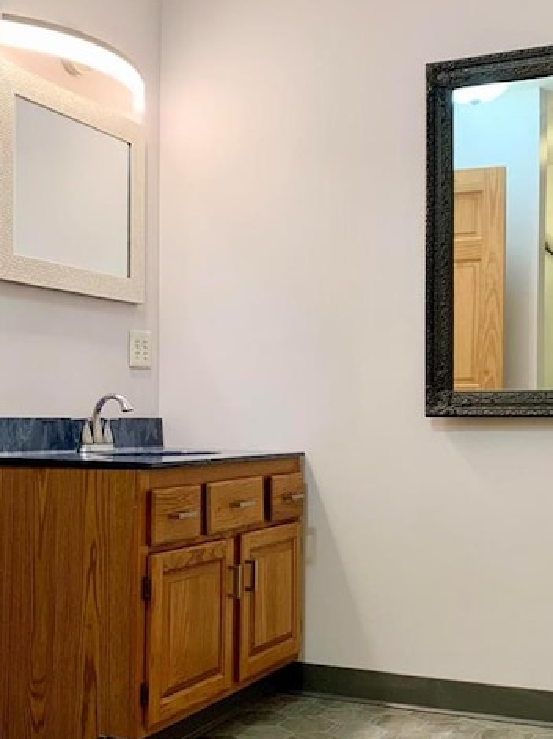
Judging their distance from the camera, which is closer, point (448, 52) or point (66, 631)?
point (66, 631)

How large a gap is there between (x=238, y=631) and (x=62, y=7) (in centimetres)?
193

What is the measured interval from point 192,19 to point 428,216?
3.77 ft

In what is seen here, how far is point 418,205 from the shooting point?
127 inches

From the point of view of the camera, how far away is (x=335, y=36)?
337cm

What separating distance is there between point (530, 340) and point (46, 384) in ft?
4.70

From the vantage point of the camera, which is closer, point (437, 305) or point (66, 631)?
point (66, 631)

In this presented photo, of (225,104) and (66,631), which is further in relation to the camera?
(225,104)

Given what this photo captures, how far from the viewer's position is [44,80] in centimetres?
304

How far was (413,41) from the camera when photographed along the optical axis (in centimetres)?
326

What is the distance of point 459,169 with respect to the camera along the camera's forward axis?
3146 millimetres

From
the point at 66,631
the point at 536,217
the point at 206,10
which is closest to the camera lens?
the point at 66,631

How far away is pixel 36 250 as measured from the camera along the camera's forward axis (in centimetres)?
300

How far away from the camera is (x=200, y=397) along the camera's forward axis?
3.53 m

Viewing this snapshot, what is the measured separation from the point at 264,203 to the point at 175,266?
0.39 metres

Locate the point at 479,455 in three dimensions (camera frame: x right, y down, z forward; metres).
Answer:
(0.62, 0.26, 3.09)

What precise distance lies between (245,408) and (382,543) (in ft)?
2.13

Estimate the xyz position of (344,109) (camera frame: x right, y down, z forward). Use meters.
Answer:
(0.22, -0.84, 3.35)

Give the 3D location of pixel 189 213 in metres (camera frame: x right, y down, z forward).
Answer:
(-0.30, -0.54, 3.57)

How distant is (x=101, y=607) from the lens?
247cm

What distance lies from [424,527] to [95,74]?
69.0 inches

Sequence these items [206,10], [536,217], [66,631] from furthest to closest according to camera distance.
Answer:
[206,10] > [536,217] > [66,631]

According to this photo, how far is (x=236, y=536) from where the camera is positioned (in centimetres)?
285
